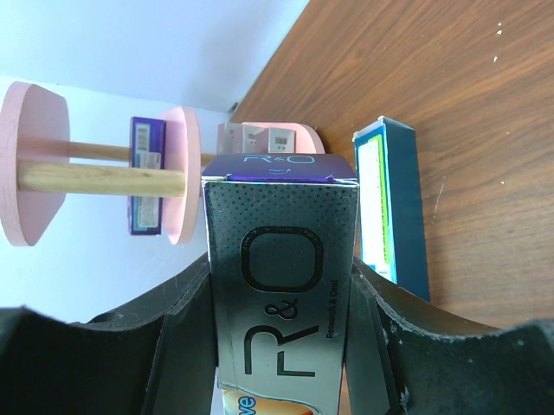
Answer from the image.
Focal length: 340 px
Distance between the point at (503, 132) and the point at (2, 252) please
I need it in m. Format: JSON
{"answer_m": 0.819}
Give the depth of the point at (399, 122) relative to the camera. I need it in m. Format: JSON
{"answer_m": 0.327}
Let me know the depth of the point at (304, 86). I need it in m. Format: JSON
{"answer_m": 0.535}
